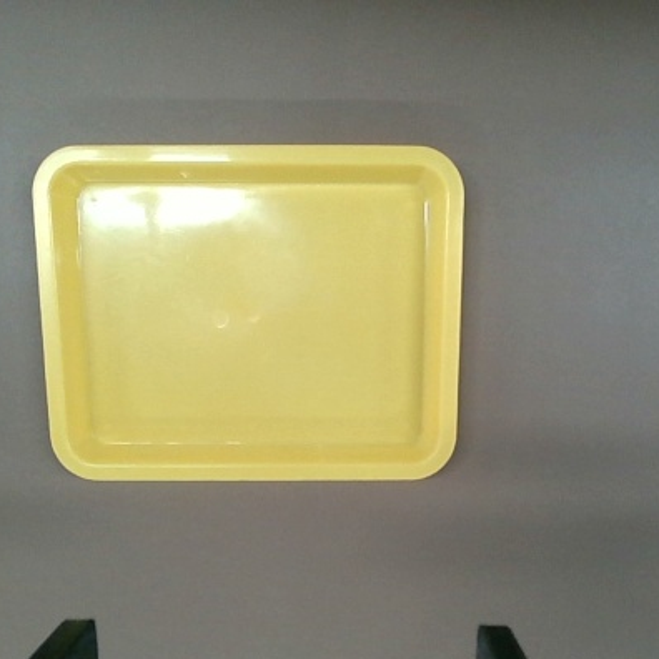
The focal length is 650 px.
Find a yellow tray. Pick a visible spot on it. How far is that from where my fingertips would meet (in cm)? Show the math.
Where the fingertips would meet: at (293, 636), depth ≈ 16.4 cm
Yellow tray: at (252, 303), depth ≈ 53.4 cm
Ahead = object depth − fingertip depth = 53.4 − 16.4 = 37.0 cm
Right of the fingertips ≈ -5.8 cm
Down from the fingertips ≈ -14.1 cm
Straight-line distance = √(ahead² + right² + down²) = √(37.0² + (-5.8)² + (-14.1)²) = 40.0 cm
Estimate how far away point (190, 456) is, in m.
0.544
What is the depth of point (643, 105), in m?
0.510
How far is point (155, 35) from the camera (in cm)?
50.1
